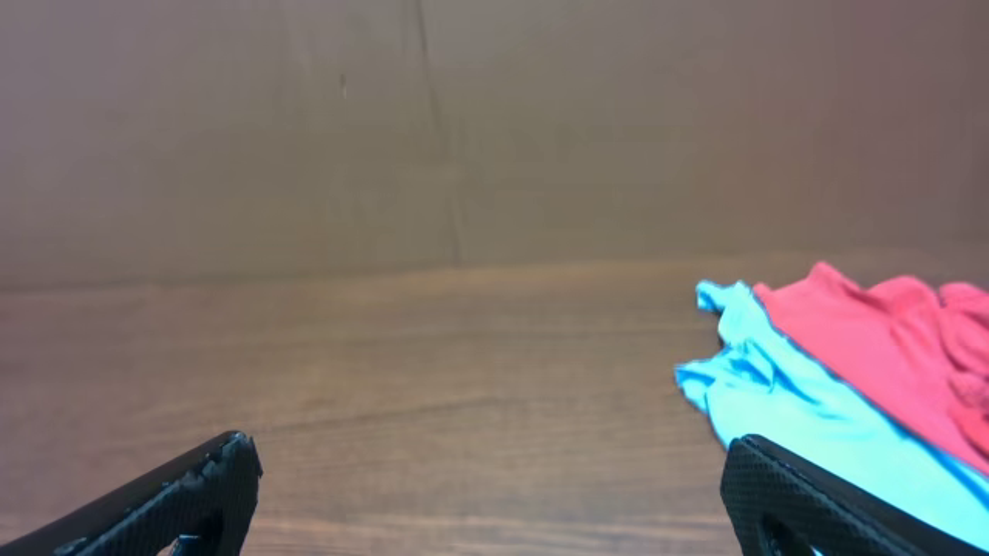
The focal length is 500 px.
[request] Please report the left/right offset of the garment located at (764, 391) from the gripper. Answer in millimetres.
[reply] right: 218
[request] If the hand keeps moving straight where it points, how far until the fingertips are level with the garment located at (764, 391), in millimetres? Leave out the unit.
[reply] 255
